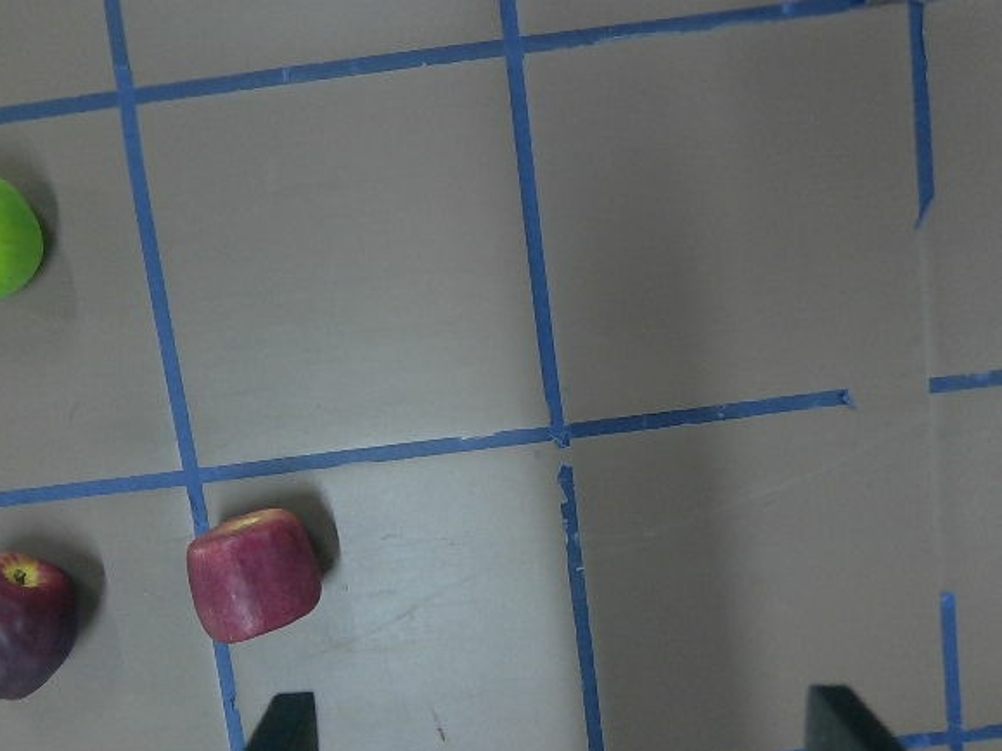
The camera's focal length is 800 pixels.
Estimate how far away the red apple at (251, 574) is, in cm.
45.4
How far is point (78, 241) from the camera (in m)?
0.500
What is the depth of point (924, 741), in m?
0.536
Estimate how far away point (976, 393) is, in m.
0.508
